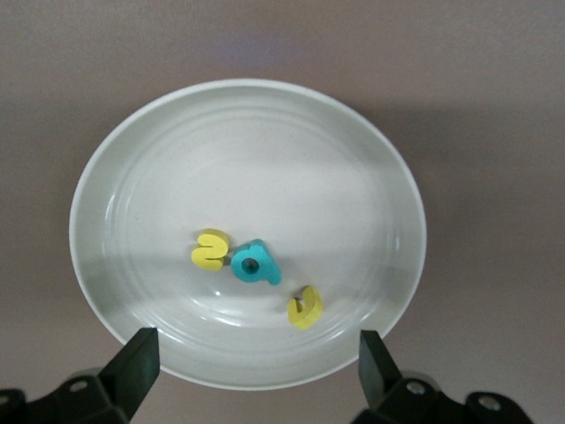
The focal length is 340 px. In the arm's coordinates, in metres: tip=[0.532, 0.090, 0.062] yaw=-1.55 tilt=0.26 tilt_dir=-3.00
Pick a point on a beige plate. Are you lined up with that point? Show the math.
Beige plate: at (265, 106)
Where the gripper would land: (263, 277)
Error right in the image ≈ 0.004 m
Error up in the image ≈ 0.102 m
Image right, in the arm's axes = (cos(yaw), sin(yaw)) = (cos(-1.55), sin(-1.55)) = (0.021, -1.000)
Image up, in the arm's axes = (-sin(yaw), cos(yaw)) = (1.000, 0.021)
Move = error right · image right + error up · image up = 0.004 · (0.021, -1.000) + 0.102 · (1.000, 0.021) = (0.102, -0.002) m
Goal = tip + move = (0.532, 0.090) + (0.102, -0.002) = (0.634, 0.088) m
Distance to move = √(0.102² + (-0.002)²) = 0.102 m
Lined up (within 0.02 m)? 0.102 ≥ 0.02, so no
